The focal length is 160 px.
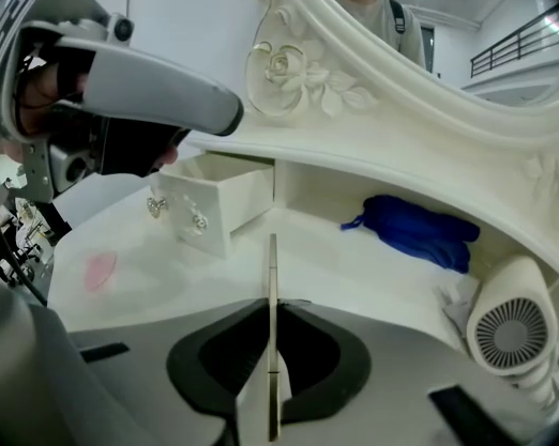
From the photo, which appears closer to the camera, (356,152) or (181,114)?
(181,114)

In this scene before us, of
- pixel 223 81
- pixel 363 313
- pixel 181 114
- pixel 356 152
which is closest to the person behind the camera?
pixel 181 114

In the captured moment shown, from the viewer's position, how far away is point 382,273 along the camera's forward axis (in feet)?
0.475

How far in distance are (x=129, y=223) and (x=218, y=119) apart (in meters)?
0.255

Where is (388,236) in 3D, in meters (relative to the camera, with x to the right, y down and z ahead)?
(0.130, 0.017, 0.174)

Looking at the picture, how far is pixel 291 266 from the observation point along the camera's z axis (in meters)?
0.155

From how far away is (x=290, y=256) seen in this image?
165mm

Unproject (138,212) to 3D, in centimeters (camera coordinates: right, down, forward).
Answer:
(-24.4, -1.7, 22.6)

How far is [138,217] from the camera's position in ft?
0.704

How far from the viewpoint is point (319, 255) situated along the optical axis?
0.165 meters

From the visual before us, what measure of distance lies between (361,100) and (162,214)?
290 millimetres

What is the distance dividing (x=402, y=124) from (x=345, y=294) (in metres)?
0.218

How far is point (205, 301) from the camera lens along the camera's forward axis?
0.409 feet

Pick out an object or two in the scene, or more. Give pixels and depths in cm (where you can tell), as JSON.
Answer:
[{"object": "blue pouch", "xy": [417, 232], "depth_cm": 16.1}, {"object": "small open drawer", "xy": [213, 200], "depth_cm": 12.2}, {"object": "white hair dryer", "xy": [513, 333]}]

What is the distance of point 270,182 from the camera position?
0.201m

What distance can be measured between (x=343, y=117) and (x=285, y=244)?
197mm

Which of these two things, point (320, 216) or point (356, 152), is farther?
point (320, 216)

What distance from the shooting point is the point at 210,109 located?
0.216ft
